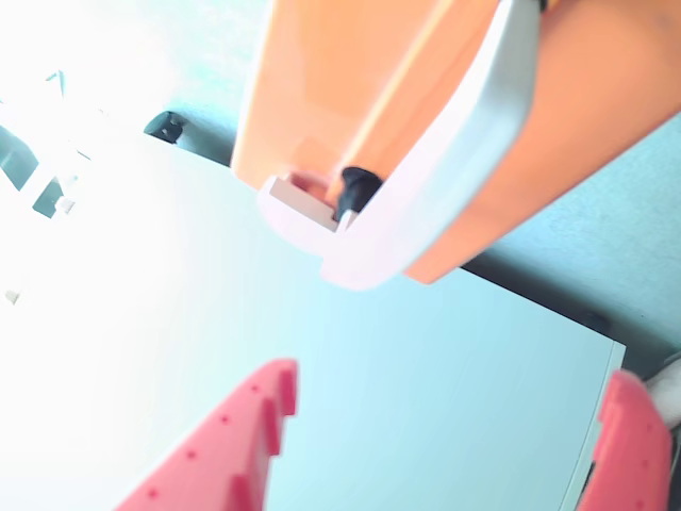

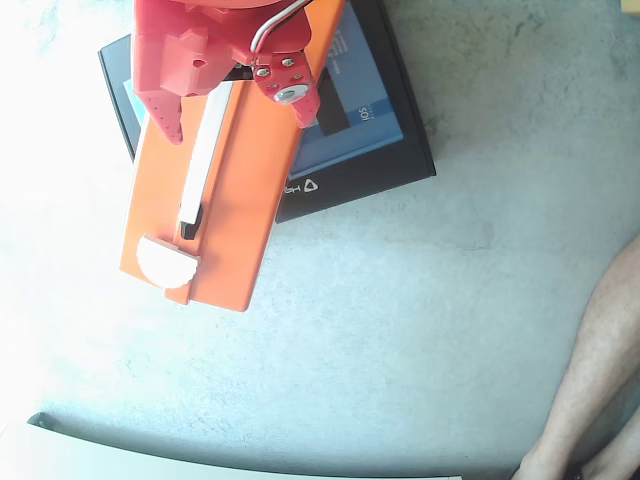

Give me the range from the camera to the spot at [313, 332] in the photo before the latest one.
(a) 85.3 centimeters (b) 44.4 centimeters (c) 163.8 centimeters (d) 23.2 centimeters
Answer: b
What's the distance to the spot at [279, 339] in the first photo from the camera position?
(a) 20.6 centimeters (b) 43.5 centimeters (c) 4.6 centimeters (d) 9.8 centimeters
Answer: b
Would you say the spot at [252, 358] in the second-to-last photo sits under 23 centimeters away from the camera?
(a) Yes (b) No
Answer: b
